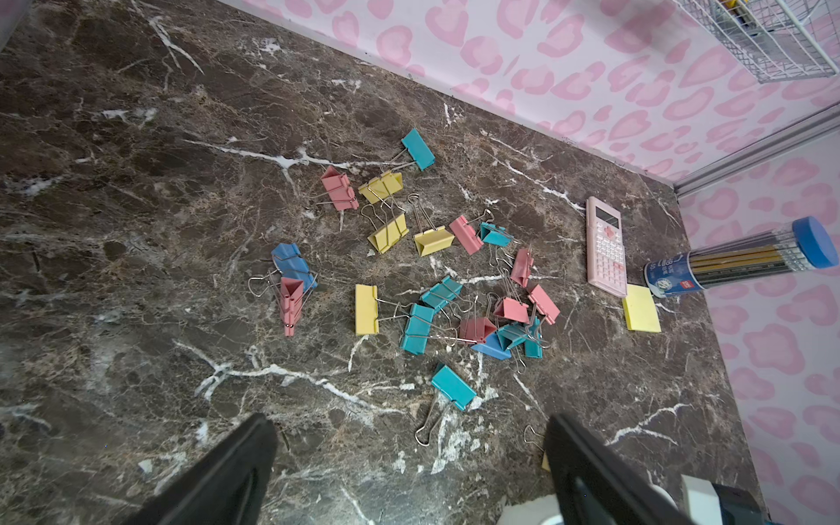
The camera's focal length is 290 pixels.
Give the straight-line distance between the teal binder clip located at 421,154 and the tool tip.
Answer: 378 millimeters, roughly.
Give the straight-line distance between the pink clip located at 538,296 and the tool tip.
Answer: 376 millimeters, roughly.
Give the straight-line distance between the blue binder clip located at 447,381 and the tool tip.
Answer: 262 millimeters, roughly.
